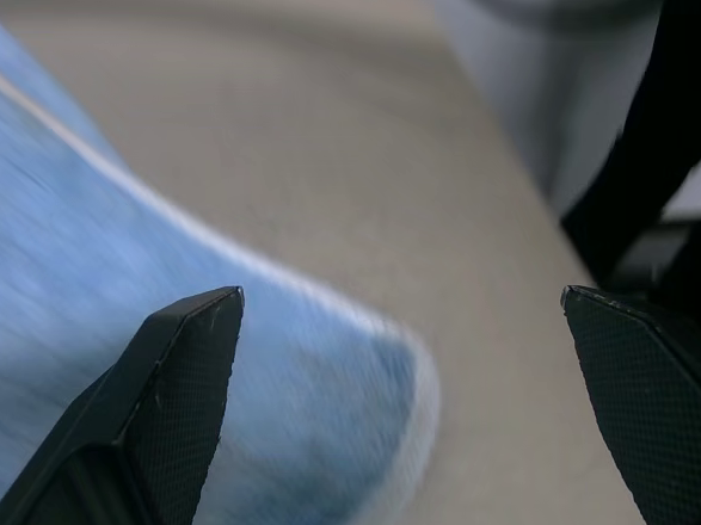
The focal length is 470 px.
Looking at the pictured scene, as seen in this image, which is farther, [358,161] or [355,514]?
[358,161]

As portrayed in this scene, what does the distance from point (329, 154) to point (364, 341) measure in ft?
0.392

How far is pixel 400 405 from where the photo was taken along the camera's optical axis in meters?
0.158

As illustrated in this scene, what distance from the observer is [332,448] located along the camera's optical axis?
0.463ft

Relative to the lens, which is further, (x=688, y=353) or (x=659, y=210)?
(x=659, y=210)

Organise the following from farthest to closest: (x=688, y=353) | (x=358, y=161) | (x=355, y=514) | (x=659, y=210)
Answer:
1. (x=659, y=210)
2. (x=358, y=161)
3. (x=355, y=514)
4. (x=688, y=353)

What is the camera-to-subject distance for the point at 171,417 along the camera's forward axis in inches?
2.69

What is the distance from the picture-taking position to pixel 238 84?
11.81 inches

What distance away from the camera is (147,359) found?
68 mm

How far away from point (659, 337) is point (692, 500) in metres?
0.023

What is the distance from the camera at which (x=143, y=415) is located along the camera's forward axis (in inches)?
2.43

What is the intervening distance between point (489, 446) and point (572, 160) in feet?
2.880

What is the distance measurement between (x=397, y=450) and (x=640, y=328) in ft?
0.306

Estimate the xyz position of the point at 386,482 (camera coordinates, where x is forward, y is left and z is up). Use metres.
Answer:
(0.141, -0.011, -0.066)

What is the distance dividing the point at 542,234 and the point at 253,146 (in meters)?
0.154

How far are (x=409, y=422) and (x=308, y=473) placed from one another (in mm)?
37

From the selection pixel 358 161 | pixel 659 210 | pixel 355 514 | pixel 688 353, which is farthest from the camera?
pixel 659 210

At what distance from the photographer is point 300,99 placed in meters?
0.289

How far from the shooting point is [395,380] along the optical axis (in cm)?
16.4

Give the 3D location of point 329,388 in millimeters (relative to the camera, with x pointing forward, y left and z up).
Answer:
(154, 7, -41)

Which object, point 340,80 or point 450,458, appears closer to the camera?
point 450,458

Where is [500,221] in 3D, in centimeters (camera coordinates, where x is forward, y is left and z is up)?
(22.4, -7.2, 2.0)

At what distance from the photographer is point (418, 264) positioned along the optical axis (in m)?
0.203
